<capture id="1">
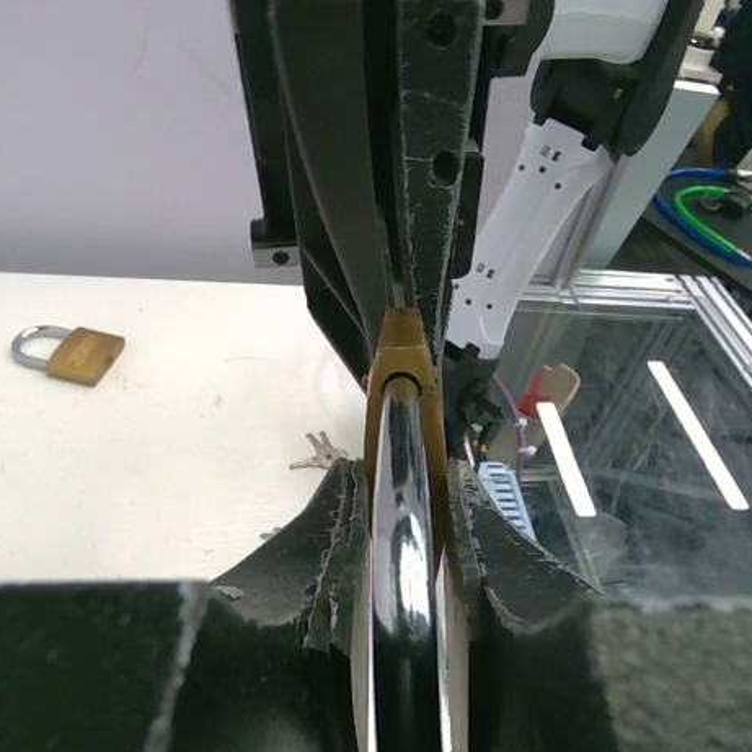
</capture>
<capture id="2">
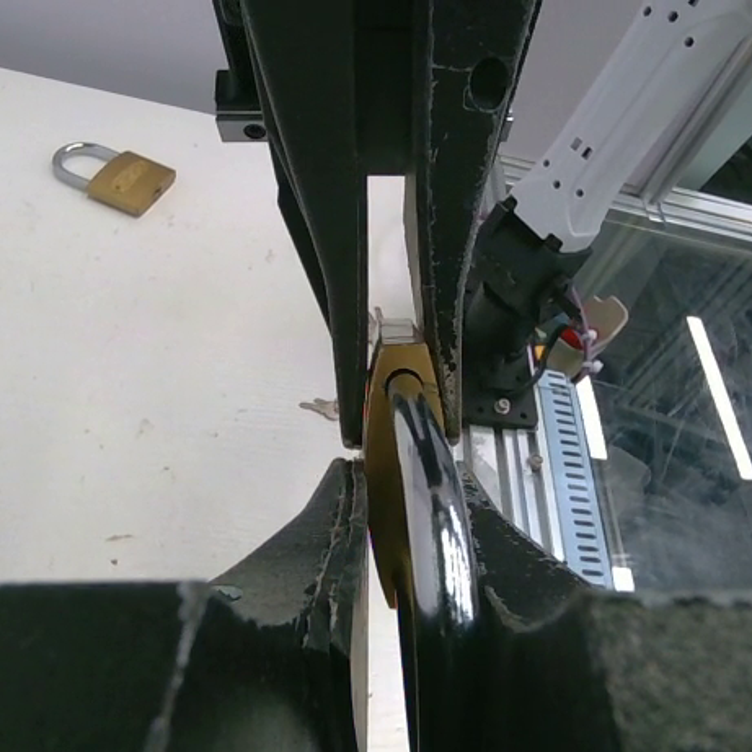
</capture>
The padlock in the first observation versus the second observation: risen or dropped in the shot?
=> dropped
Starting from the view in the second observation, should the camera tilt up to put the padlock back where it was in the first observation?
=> yes
